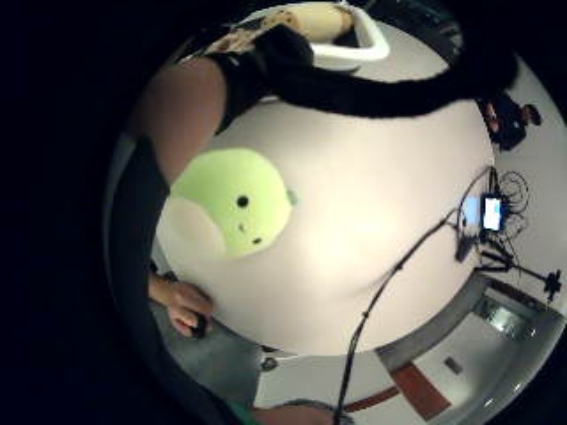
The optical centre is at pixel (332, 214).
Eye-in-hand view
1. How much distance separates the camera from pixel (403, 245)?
Around 0.267 m
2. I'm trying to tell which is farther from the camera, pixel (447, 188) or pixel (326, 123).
Pixel (447, 188)
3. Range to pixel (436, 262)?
Around 0.307 m
